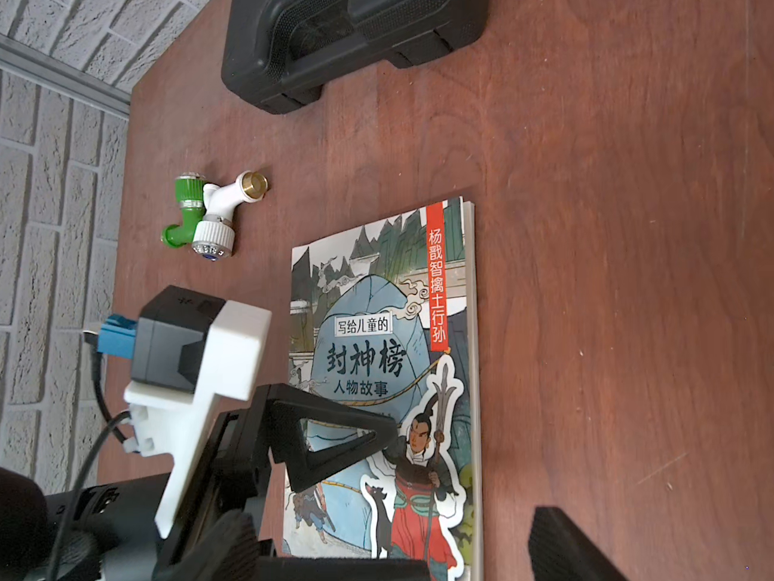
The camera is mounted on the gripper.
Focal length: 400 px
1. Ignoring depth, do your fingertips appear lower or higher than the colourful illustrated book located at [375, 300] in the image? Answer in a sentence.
In the image, the fingertips appear lower than the colourful illustrated book located at [375, 300].
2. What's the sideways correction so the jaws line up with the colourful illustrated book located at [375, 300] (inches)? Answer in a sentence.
That's 0.7 in to the left.
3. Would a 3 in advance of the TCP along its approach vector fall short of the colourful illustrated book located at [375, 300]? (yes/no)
yes
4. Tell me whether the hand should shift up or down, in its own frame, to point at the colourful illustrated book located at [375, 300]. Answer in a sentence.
It's down.
